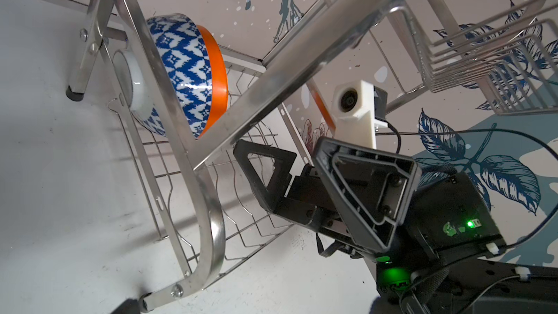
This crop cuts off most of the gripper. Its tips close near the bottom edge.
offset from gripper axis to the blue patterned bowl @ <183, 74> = 57 millimetres to the left / 68 millimetres up
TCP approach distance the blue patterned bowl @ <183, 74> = 156 millimetres
